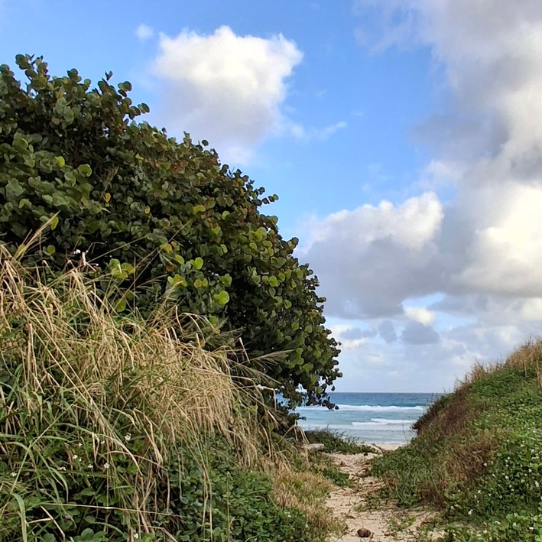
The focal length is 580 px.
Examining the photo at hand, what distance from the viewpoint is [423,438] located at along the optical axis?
1109cm

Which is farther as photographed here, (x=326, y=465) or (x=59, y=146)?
(x=326, y=465)

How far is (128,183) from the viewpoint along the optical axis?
6188 millimetres

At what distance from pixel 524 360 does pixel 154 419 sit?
11.3 meters

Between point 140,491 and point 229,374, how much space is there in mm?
1799

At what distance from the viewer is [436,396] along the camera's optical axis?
15.8 m

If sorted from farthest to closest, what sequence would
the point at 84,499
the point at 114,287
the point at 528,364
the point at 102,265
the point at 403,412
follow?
1. the point at 403,412
2. the point at 528,364
3. the point at 102,265
4. the point at 114,287
5. the point at 84,499

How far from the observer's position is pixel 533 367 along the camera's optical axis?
1206 centimetres

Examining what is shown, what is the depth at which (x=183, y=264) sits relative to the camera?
19.1 feet

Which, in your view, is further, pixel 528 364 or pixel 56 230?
pixel 528 364

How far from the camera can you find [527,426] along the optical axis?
7458 millimetres

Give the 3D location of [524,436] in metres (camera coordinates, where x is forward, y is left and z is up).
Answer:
(6.52, -3.04, -1.99)

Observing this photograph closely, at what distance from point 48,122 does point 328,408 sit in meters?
6.89

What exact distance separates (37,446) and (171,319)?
229cm

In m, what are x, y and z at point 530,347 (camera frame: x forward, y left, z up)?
(13.27, -6.23, -1.83)

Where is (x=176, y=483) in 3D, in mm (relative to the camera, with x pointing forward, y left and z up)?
(3668, 590, -1350)

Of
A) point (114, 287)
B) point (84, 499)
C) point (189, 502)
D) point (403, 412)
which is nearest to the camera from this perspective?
point (84, 499)

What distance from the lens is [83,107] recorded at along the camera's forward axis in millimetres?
6007

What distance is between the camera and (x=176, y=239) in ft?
21.0

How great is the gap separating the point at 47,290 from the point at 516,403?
8.26m

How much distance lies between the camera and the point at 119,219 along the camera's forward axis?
19.7ft

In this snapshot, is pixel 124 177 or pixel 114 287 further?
pixel 124 177

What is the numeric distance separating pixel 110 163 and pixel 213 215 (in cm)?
133
